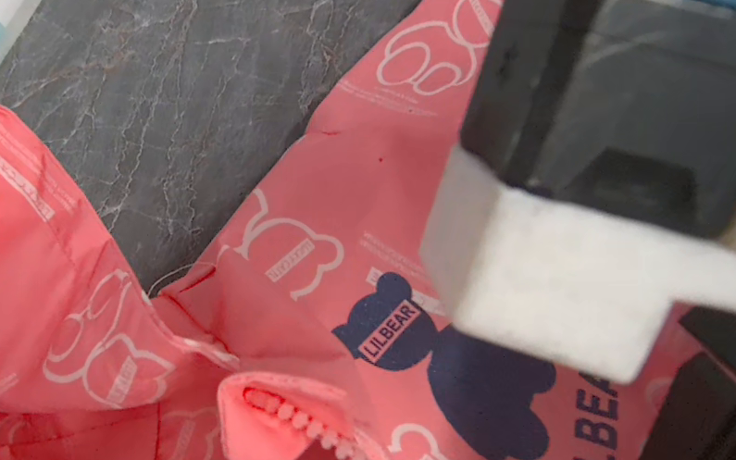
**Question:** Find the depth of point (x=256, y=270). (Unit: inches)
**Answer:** Around 9.5 inches.

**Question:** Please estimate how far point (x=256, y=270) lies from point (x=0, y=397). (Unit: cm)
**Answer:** Around 10.8 centimetres, point to point.

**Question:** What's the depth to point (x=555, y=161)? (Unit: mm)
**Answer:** Estimated at 87 millimetres.

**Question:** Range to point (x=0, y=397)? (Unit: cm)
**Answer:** Looks like 20.5 centimetres.

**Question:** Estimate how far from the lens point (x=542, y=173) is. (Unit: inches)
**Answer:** Approximately 3.4 inches.

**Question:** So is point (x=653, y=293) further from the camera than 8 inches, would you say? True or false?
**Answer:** false

